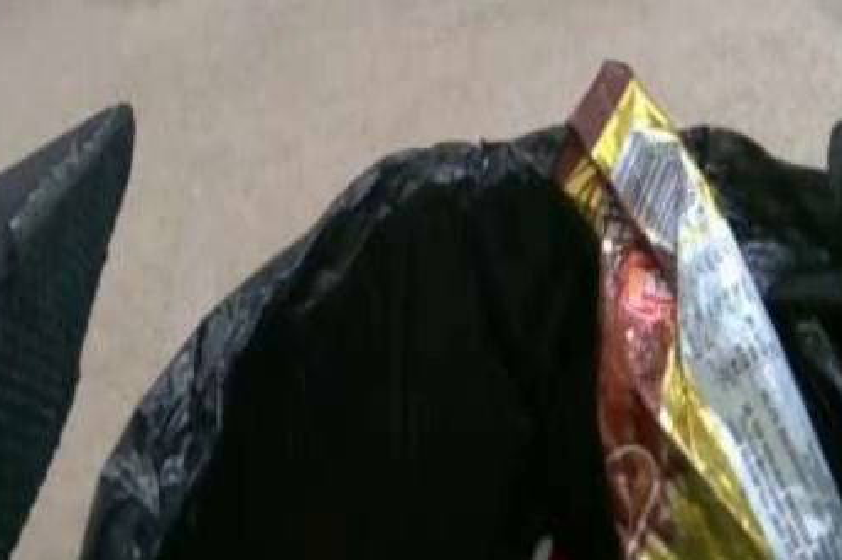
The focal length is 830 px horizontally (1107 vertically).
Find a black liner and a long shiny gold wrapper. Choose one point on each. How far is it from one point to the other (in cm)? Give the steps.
Black liner: at (370, 452), depth ≈ 33.6 cm
Long shiny gold wrapper: at (682, 388), depth ≈ 28.4 cm
Difference across the image ≈ 11.2 cm
Depth difference = 33.6 − 28.4 = 5.2 cm
Distance = √(difference across the image² + depth difference²) = √(11.2² + 5.2²) = 12.3 cm
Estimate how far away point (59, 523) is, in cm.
62.3
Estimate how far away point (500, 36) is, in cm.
105.0
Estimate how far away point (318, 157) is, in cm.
92.4
